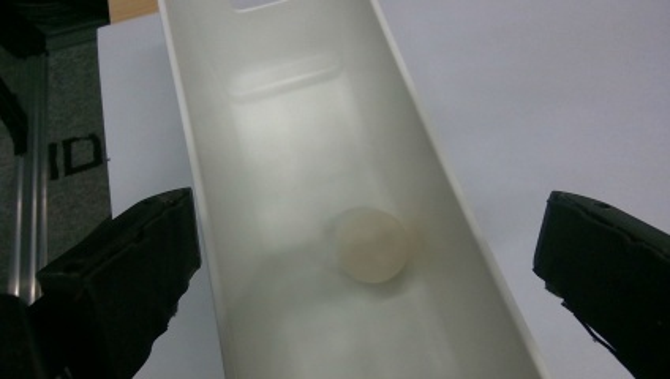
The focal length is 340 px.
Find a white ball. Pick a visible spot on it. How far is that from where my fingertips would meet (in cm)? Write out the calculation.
Where the fingertips would meet: pixel (366, 209), depth: about 11.2 cm
White ball: pixel (373, 240), depth: about 21.1 cm
Forward = object depth - fingertip depth = 21.1 - 11.2 = 9.9 cm
Right of the fingertips: about 1.4 cm
Down from the fingertips: about 2.5 cm
Total distance = sqrt(forward^2 + right^2 + down^2) = sqrt(9.9^2 + 1.4^2 + 2.5^2) = 10.3 cm
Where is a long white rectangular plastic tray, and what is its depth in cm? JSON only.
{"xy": [331, 212], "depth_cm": 21.8}
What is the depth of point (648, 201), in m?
0.213
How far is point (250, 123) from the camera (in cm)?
23.9
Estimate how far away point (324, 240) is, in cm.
21.2
